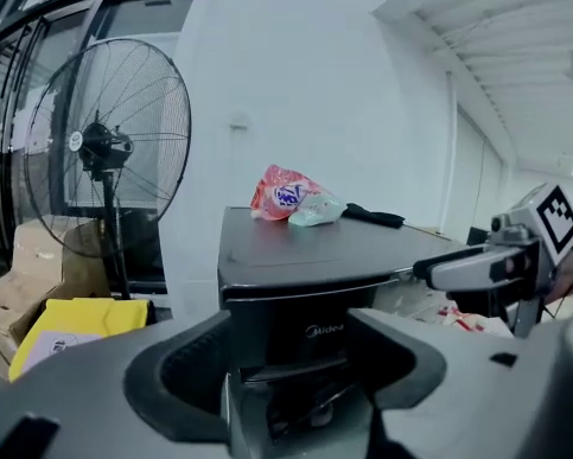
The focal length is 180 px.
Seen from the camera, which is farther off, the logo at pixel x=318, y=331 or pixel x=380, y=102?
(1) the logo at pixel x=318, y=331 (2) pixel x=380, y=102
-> (2)
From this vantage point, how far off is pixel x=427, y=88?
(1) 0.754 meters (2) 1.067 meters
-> (2)
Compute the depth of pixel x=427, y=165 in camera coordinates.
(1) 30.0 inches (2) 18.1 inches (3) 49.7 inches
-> (3)
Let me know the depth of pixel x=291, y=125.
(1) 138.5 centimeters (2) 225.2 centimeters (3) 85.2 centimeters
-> (3)
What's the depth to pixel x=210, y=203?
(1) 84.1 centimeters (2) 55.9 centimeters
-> (1)
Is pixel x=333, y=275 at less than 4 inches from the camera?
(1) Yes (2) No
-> (2)
